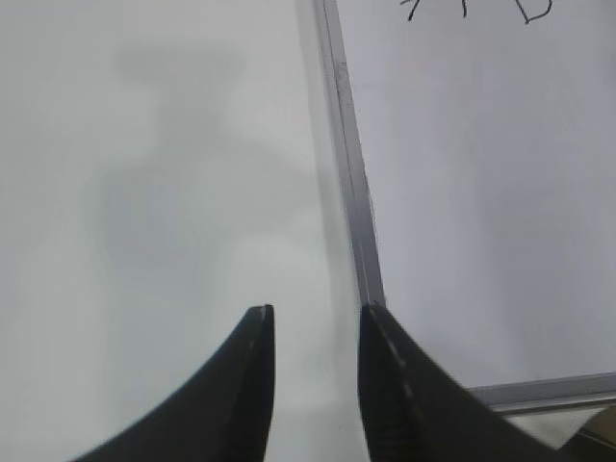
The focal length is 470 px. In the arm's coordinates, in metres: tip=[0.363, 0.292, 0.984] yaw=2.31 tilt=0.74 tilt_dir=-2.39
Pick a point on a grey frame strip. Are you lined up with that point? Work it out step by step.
Grey frame strip: at (589, 390)
Spot straight below the gripper: (313, 379)
Gap right in the image ≈ 0.197 m
Gap up in the image ≈ -0.005 m
Image right, in the arm's axes = (cos(yaw), sin(yaw)) = (cos(2.31), sin(2.31)) = (-0.674, 0.739)
Image up, in the arm's axes = (-sin(yaw), cos(yaw)) = (-0.739, -0.674)
Move = gap right × image right + gap up × image up = 0.197 × (-0.674, 0.739) + (-0.005) × (-0.739, -0.674) = (-0.129, 0.149) m
New position = tip + move = (0.363, 0.292) + (-0.129, 0.149) = (0.234, 0.441) m
Distance to move = √((-0.129)² + 0.149²) = 0.197 m
Lined up (within 0.02 m)? 0.197 ≥ 0.02, so no
